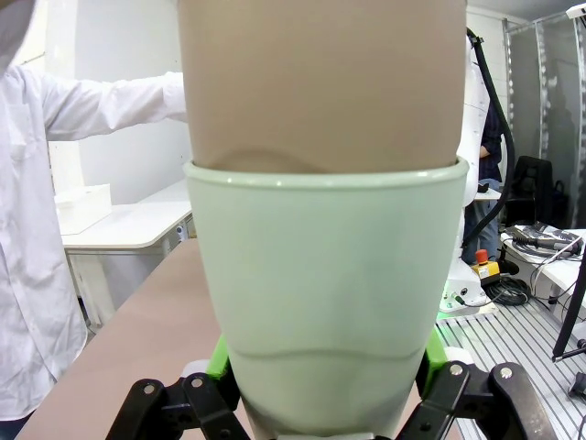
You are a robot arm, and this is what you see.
What depth would a depth sensor at the camera report for pixel <222, 40>? Answer in a sentence.
Answer: Pixel <222, 40> has a depth from the camera of 54 millimeters.
Can you see whether pixel <65, 94> or pixel <495, 343> is farther from the camera? Answer in a sentence.
Answer: Of pixel <65, 94> and pixel <495, 343>, the more remote from the camera is pixel <495, 343>.
From where this photo was taken, how far away is pixel <175, 256>? Answer in a sentence.
Answer: Pixel <175, 256> has a depth from the camera of 919 millimeters.
